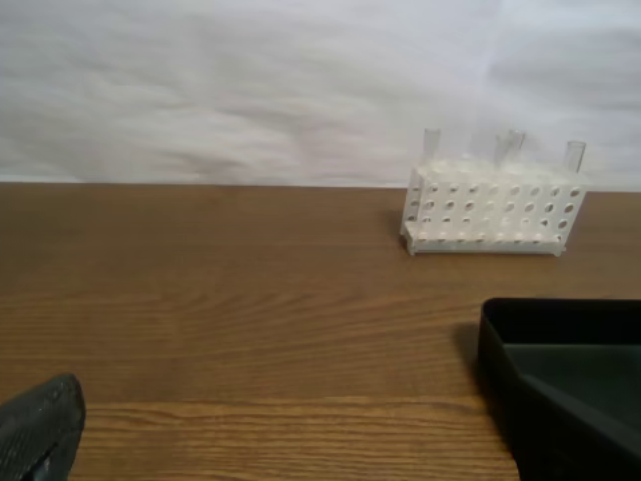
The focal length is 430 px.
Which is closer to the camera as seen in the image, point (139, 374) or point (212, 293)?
point (139, 374)

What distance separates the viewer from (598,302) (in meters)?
0.366

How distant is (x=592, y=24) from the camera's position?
57.3 cm

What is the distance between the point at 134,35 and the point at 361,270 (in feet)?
1.332

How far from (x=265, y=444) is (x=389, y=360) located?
12.2cm

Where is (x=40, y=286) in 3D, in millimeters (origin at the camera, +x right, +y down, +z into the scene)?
(-269, 44, 396)

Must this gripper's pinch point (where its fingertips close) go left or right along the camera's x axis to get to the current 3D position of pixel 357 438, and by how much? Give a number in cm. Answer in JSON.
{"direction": "right", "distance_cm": 3.0}

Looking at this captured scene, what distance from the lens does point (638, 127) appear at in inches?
25.65

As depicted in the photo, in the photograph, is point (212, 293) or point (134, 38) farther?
point (134, 38)

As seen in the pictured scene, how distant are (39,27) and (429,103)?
512 mm

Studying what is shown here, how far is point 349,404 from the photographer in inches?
12.10

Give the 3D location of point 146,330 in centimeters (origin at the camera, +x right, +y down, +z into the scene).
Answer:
(-14.8, 7.6, 35.7)

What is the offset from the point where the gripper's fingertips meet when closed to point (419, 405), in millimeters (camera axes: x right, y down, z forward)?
(77, 81, 215)

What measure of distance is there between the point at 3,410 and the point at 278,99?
554 millimetres

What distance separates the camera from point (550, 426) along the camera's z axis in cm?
8.2

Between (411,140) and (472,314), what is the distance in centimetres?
30.3

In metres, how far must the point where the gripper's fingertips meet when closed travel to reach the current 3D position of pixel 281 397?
0.226

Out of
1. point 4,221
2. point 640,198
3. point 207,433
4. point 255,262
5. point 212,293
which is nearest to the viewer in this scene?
point 207,433

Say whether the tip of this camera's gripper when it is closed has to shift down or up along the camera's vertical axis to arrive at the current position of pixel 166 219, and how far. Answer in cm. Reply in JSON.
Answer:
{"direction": "up", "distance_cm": 6.2}

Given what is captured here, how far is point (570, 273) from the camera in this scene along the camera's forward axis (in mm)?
484

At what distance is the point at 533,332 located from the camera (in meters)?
0.370

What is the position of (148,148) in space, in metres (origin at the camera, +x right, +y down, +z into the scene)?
(-0.244, -0.130, 0.599)

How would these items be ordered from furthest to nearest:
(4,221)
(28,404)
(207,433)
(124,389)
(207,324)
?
(4,221) → (207,324) → (124,389) → (207,433) → (28,404)

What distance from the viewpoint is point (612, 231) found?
0.579m

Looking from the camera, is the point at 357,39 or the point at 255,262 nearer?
the point at 255,262

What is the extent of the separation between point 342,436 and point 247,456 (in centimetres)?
6.3

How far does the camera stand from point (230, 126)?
0.592m
